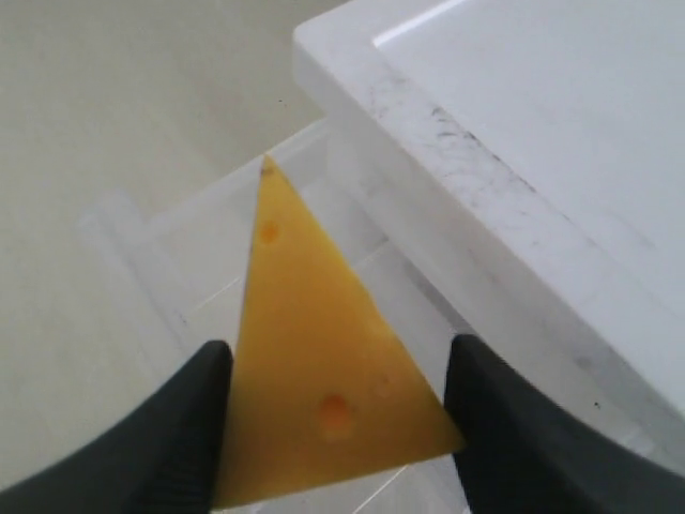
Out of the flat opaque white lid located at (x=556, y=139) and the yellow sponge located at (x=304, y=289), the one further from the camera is the flat opaque white lid.
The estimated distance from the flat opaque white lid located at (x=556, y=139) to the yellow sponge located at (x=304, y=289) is 3.6 inches.
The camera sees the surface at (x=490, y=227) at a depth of 5.5 inches.
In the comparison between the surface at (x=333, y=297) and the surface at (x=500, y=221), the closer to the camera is the surface at (x=333, y=297).
